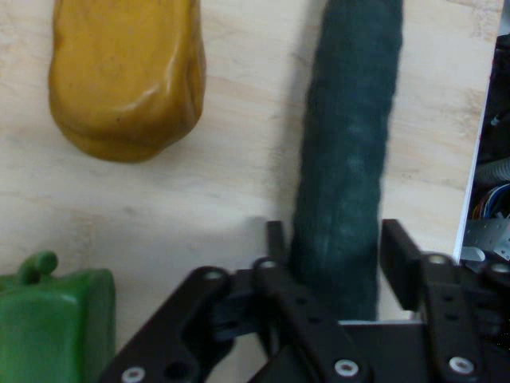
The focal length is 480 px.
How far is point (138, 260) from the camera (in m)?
0.197
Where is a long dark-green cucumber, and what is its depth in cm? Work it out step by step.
Pixel: (351, 160)
Edges: (301, 153), (384, 161)
Apparent span = √((384 − 301)² + (161 − 153)²) = 83 px
Physical span ≈ 3.0 cm
Depth = focal length × physical span / apparent span = 480 × 3.0 / 83 = 17.3 cm
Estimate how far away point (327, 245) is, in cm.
17.5
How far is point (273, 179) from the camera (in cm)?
20.6
